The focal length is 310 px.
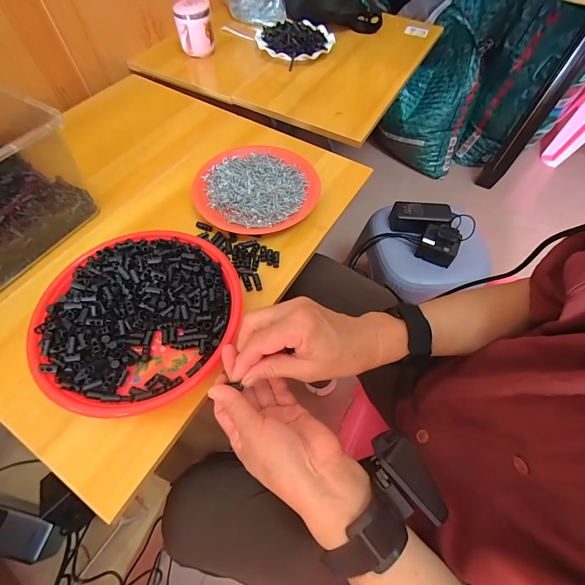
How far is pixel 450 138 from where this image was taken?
1204mm

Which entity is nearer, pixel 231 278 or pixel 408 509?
pixel 408 509

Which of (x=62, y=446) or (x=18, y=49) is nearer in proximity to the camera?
(x=62, y=446)

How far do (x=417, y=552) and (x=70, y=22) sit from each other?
38.26 inches

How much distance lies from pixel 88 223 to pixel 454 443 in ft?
1.810

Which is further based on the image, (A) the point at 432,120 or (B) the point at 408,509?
(A) the point at 432,120

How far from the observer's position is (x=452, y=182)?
1406 mm

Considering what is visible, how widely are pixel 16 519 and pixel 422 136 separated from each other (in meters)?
1.526

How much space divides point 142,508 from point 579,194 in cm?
212.7

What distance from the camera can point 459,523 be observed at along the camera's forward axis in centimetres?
23.8

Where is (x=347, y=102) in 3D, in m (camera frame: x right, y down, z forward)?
(0.149, -0.514, 0.825)

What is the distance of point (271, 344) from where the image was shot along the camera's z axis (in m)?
0.250

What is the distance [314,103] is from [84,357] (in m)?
0.785

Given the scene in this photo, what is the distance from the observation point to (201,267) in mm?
407

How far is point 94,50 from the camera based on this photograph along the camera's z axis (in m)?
0.668

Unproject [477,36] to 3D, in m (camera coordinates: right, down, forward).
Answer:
(0.630, -0.871, 1.041)

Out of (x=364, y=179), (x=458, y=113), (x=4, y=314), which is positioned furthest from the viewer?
(x=458, y=113)

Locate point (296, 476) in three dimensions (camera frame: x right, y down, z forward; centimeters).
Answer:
(0.2, 13.1, 21.7)

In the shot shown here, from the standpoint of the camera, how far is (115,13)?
69.0 centimetres

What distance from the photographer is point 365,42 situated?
0.813m

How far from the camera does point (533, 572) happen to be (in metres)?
0.175

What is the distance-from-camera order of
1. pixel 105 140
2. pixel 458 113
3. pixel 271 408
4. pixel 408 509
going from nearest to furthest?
pixel 408 509 < pixel 271 408 < pixel 105 140 < pixel 458 113

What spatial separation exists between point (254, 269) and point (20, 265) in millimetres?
313
